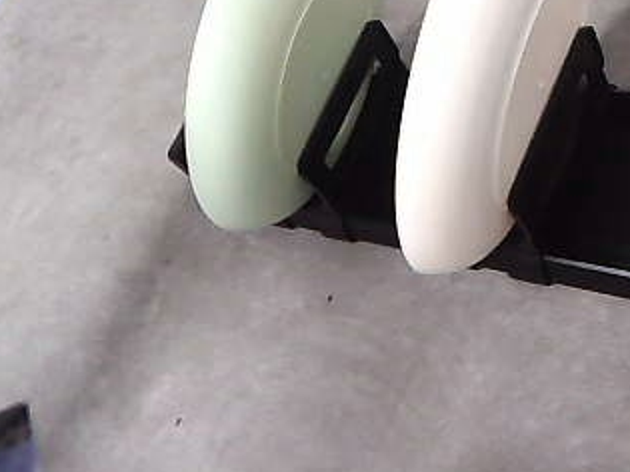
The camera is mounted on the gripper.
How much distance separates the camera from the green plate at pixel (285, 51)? 17.7 inches or so.
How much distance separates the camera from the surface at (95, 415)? 23.5 inches or so.
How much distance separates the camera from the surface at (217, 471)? 20.6 inches or so.
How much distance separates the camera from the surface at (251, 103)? 17.3 inches or so.
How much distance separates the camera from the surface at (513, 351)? 18.3 inches or so.
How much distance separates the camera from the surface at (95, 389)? 24.0 inches or so.
